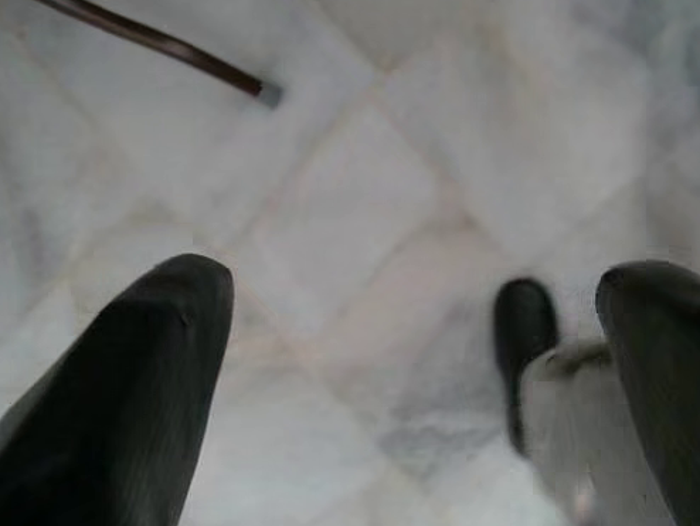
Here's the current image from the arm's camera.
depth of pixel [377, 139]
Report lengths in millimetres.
639 millimetres.
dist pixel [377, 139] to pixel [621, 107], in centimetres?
27.3 centimetres.
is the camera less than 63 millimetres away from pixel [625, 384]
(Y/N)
N.
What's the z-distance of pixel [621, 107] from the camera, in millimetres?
609 millimetres.
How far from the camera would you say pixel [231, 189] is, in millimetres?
659 millimetres.
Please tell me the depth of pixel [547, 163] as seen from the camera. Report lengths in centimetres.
61.8 centimetres.
